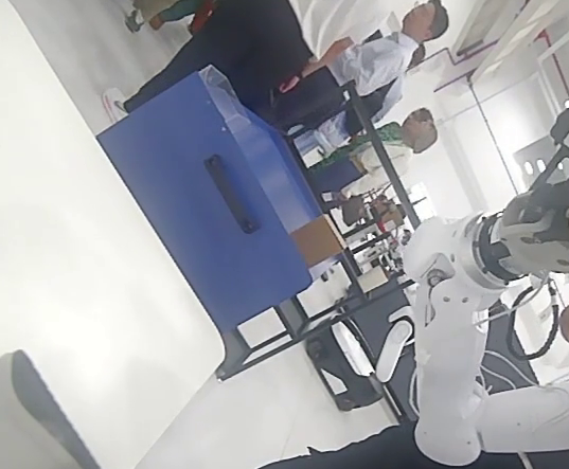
Prompt: is the spot at column 173, row 186 closer than 20 in to the camera
(yes/no)
Response: No.

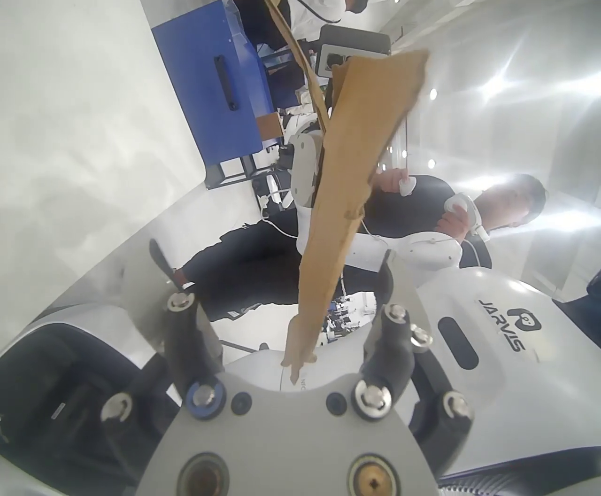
Prompt: is the spot at column 157, row 29 closer than 10 in to the camera
(yes/no)
Response: No.

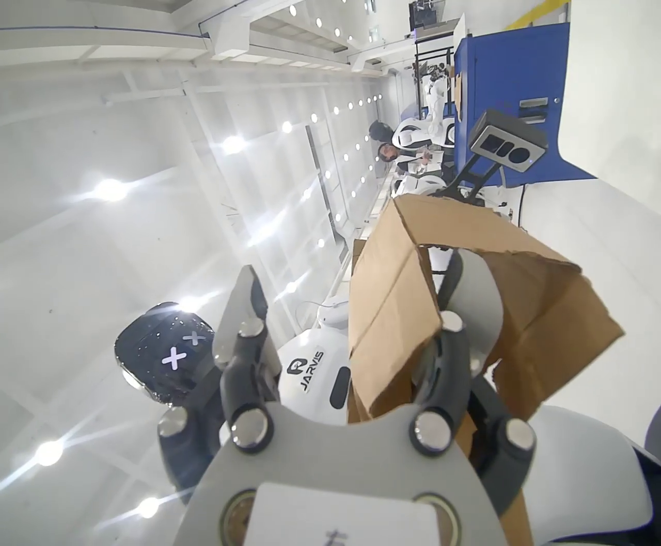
Prompt: is the spot at column 588, row 82 closer than 30 in to the camera
(yes/no)
Response: Yes.

